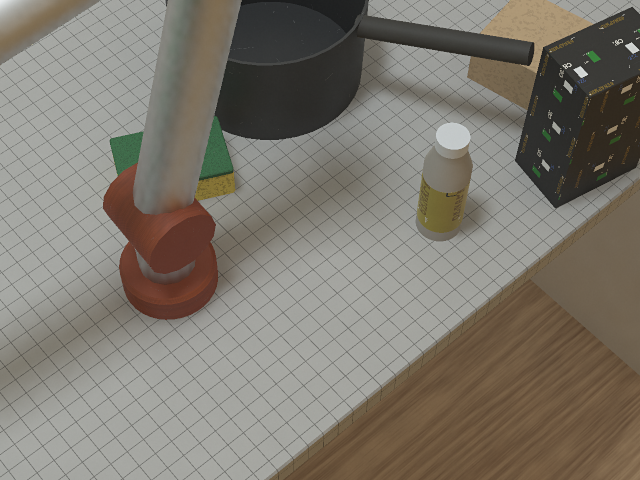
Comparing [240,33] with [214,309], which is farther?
[240,33]

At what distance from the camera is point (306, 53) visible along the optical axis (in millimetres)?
1228

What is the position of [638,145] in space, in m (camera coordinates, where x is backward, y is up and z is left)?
(-1.114, 0.091, -0.308)

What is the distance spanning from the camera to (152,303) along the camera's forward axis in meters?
1.025

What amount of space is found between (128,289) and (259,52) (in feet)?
1.085

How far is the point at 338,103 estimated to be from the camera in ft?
3.827

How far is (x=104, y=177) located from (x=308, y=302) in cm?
24.7

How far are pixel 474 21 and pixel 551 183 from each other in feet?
0.807

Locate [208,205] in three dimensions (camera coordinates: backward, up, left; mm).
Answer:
(-1122, 34, 109)

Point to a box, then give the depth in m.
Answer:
[584, 110], 1.002 m

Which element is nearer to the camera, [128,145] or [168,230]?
[168,230]

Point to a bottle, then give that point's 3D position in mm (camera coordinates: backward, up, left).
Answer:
[445,184], at (-1026, 49, -112)

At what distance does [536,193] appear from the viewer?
1.134 m

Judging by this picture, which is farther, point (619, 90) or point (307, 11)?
point (307, 11)

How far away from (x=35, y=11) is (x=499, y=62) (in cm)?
58.2

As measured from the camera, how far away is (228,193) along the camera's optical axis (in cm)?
112.7

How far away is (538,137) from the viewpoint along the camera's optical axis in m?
1.093

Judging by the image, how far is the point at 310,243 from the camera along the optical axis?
1099mm

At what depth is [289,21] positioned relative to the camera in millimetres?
1253
